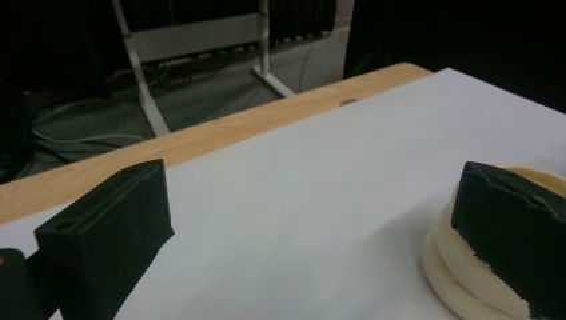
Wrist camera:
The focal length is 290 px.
which is deeper the point at (330, 274) or the point at (264, 128) -> The point at (264, 128).
What's nearer the camera in this picture, the point at (139, 138) or the point at (127, 96)? -> The point at (139, 138).
Depth-wise, the point at (28, 187) or the point at (127, 244): which comes first? -> The point at (127, 244).
What's the distance from my viewpoint to the point at (264, 244)? No need to be exact. -> About 28 centimeters.
The point at (139, 138) is how far from the point at (127, 244)? No need to be exact. -> About 155 centimeters.
